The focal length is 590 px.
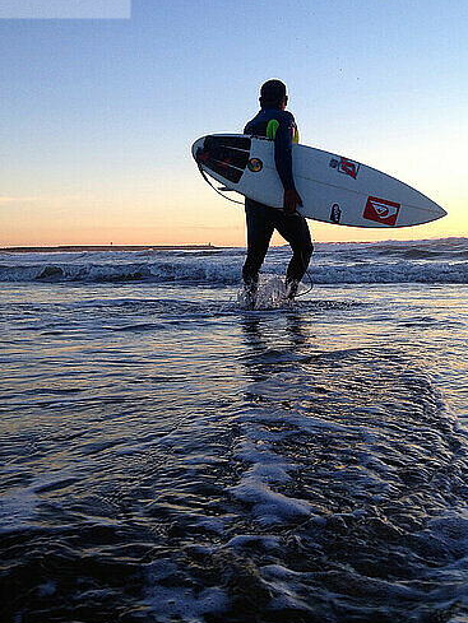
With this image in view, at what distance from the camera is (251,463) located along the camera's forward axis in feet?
6.28

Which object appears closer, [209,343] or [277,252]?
[209,343]

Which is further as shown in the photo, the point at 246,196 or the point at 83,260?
the point at 83,260

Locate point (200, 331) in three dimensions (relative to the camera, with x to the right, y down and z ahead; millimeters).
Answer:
(-283, 173, 5053)

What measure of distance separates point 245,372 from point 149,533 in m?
1.93

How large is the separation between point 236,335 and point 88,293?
5.74 m

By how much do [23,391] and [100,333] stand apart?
6.92 ft

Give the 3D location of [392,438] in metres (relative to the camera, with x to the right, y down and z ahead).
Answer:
(0.57, 0.46, 2.16)

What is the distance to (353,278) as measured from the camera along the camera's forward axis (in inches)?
511

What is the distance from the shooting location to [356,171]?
7192mm

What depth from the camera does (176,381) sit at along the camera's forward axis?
3104mm

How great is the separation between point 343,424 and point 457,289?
8.23m

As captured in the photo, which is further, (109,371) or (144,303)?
(144,303)

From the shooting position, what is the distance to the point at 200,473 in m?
1.82

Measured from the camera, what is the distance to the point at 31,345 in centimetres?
425

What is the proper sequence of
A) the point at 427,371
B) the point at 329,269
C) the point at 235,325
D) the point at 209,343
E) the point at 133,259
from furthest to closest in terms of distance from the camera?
the point at 133,259 > the point at 329,269 > the point at 235,325 > the point at 209,343 > the point at 427,371

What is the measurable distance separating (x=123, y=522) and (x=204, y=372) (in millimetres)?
1870

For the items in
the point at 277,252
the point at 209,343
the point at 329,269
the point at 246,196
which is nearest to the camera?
the point at 209,343

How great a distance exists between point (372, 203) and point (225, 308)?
2.22 meters

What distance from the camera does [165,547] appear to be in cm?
138

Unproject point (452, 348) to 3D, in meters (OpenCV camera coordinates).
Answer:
(1.47, 0.25, 4.03)

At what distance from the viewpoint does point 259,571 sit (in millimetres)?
1286

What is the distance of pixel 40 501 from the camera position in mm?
1627
